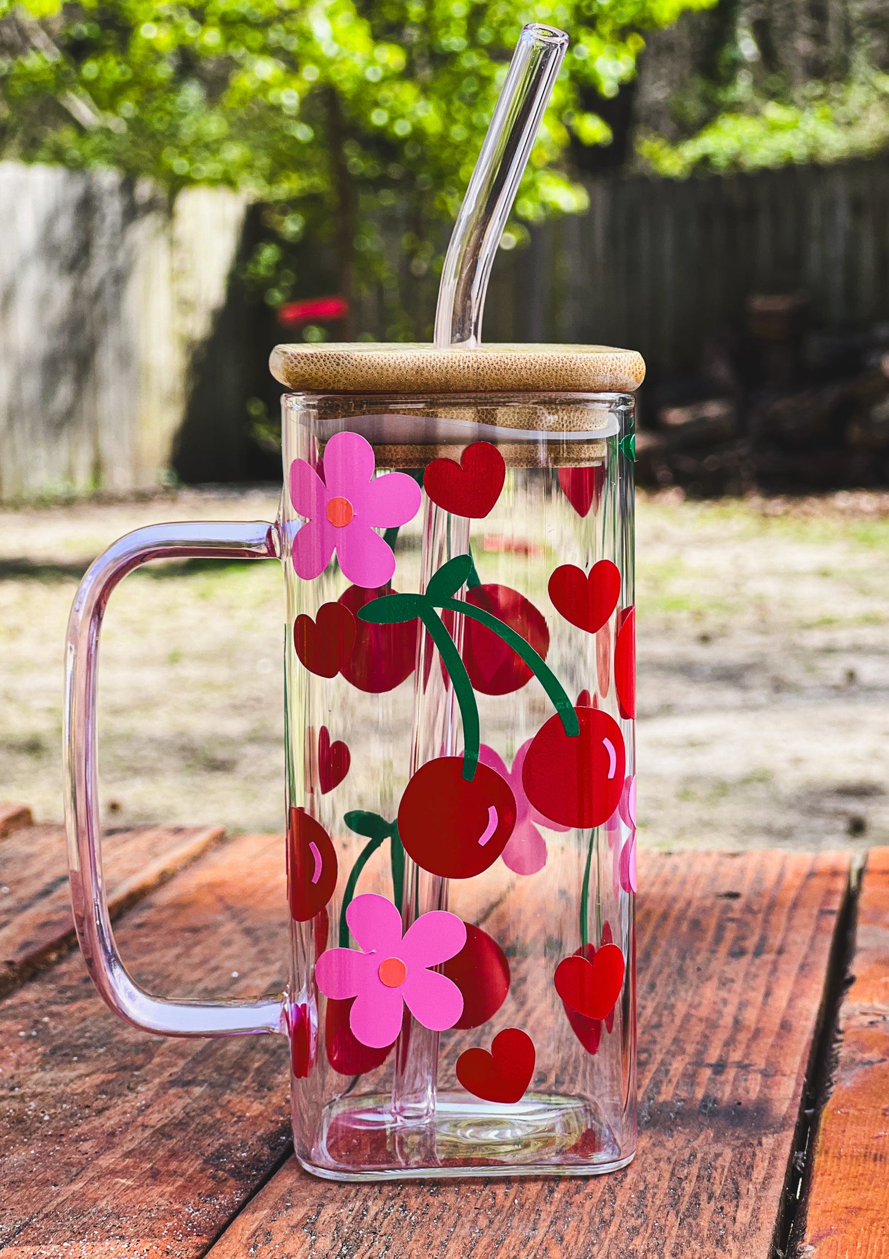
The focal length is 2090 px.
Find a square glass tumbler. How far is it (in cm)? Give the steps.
Position in the image: (438, 781)
Opposite edges: (438, 1171), (445, 352)
Size in the image = sqrt((445 - 438)**2 + (1171 - 352)**2) = 819 px
Physical size ~ 15.9 cm
Depth = focal length * physical size / size in the image = 2090 * 15.9 / 819 = 40.6 cm
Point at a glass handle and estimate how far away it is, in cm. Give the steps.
Position in the image: (87, 786)
Opposite edges: (132, 533), (144, 1027)
Size in the image = sqrt((144 - 132)**2 + (1027 - 533)**2) = 494 px
Physical size ~ 9.8 cm
Depth = focal length * physical size / size in the image = 2090 * 9.8 / 494 = 41.5 cm
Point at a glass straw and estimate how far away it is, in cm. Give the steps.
Position in the image: (445, 527)
Opposite edges: (410, 1152), (533, 24)
Size in the image = sqrt((533 - 410)**2 + (1152 - 24)**2) = 1135 px
Physical size ~ 22.1 cm
Depth = focal length * physical size / size in the image = 2090 * 22.1 / 1135 = 40.7 cm
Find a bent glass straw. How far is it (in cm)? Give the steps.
Position in the image: (496, 184)
Opposite edges: (443, 347), (544, 28)
Size in the image = sqrt((544 - 443)**2 + (347 - 28)**2) = 335 px
Physical size ~ 6.5 cm
Depth = focal length * physical size / size in the image = 2090 * 6.5 / 335 = 40.6 cm
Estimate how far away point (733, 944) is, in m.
0.515
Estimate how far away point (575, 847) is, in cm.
40.7
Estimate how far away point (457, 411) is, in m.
0.393
